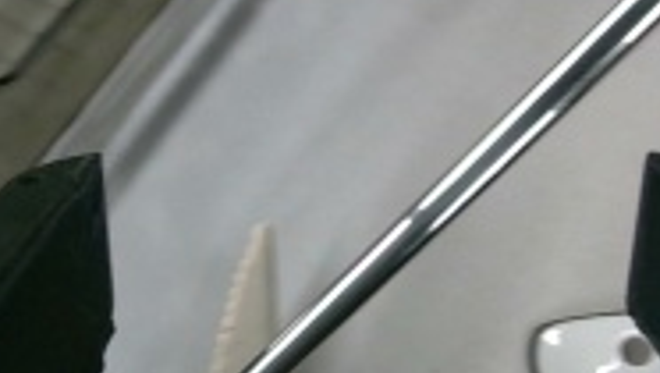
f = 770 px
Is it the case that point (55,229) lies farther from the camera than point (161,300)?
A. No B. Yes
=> A.
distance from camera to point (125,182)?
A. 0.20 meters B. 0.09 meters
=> A.
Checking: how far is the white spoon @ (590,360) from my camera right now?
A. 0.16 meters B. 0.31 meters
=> A.
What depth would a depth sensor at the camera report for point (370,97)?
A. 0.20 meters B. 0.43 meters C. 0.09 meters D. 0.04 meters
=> A.
